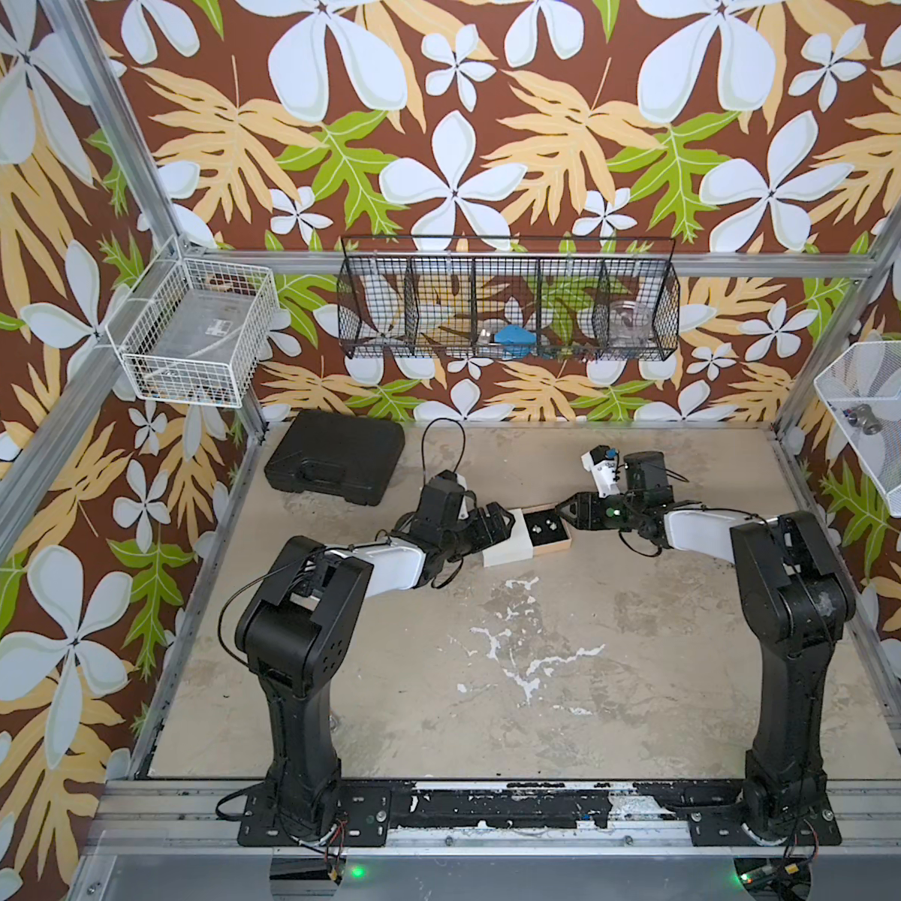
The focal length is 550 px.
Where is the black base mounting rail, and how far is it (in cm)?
(714, 812), 75.7 cm
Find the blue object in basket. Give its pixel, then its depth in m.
(516, 338), 0.958 m
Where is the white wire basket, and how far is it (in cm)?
(193, 331), 86.2 cm
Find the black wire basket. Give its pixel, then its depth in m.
(494, 298), 0.989 m
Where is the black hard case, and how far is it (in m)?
(352, 456), 1.164 m
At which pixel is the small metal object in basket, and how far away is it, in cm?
(863, 416), 87.1 cm
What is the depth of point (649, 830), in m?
0.751
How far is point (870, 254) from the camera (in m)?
0.947
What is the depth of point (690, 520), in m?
0.728
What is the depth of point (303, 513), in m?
1.084
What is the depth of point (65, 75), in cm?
71.1
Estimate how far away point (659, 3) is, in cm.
69.0
